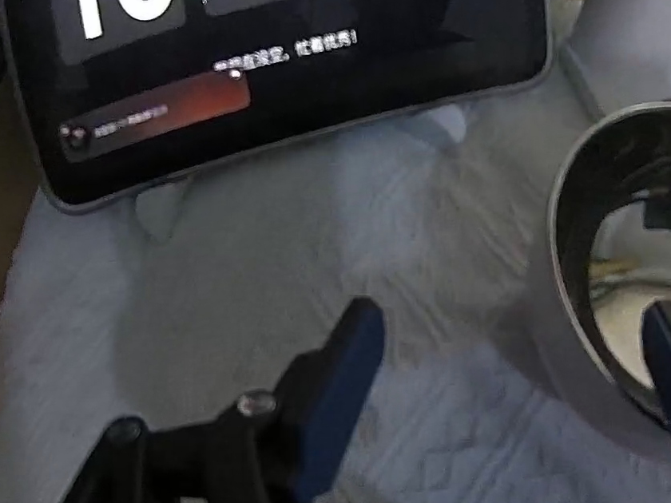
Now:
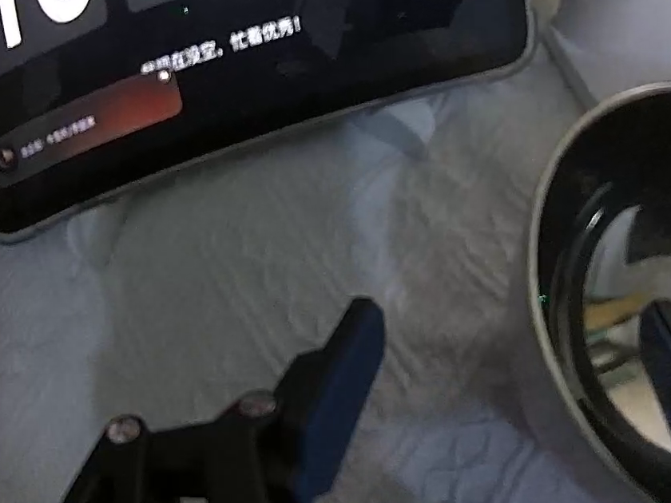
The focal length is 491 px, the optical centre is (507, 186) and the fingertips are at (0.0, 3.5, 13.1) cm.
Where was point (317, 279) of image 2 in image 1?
[365, 251]
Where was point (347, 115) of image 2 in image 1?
[390, 116]
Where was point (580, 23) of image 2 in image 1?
[592, 44]
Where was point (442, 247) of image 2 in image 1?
[469, 229]
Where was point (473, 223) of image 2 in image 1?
[495, 210]
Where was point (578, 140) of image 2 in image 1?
[587, 146]
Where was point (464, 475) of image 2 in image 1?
[483, 416]
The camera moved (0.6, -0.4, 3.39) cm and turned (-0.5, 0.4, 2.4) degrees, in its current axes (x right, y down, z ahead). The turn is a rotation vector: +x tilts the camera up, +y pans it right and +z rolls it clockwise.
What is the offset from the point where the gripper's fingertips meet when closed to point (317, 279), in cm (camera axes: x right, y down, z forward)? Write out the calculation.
Match in image 1: (365, 251)
Lens distortion: too large to triangulate
Depth by eye ≈ 14.7 cm
Right of the camera ≈ -6.1 cm
Down from the camera ≈ 3.0 cm
Offset = (right, down, depth) − fingertips = (-6.1, 3.0, 14.7) − (0.0, 3.5, 13.1) = (-6.1, -0.5, 1.6) cm
Would the fingertips close on that exact spot? no
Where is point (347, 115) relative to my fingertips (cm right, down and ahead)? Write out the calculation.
Match in image 1: (390, 116)
Lens distortion: too large to triangulate
Depth by eye ≈ 17.6 cm
Right of the camera ≈ -6.0 cm
Down from the camera ≈ -2.7 cm
Offset = (right, down, depth) − fingertips = (-6.0, -2.7, 17.6) − (0.0, 3.5, 13.1) = (-6.0, -6.2, 4.5) cm
Would the fingertips close on that exact spot? no
